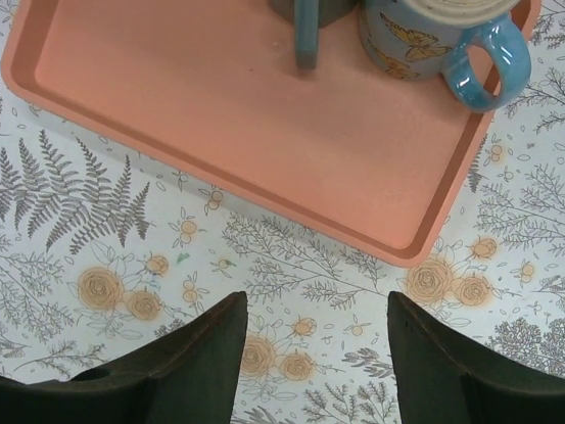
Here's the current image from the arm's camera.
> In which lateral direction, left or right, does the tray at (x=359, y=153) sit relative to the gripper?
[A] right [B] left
A
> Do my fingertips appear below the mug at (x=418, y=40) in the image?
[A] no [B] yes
B
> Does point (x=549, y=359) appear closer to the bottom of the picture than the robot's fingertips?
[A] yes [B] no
A
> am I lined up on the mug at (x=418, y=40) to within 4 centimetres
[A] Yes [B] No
B
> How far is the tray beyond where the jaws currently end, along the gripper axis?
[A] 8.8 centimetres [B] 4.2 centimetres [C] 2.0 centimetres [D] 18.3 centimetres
D
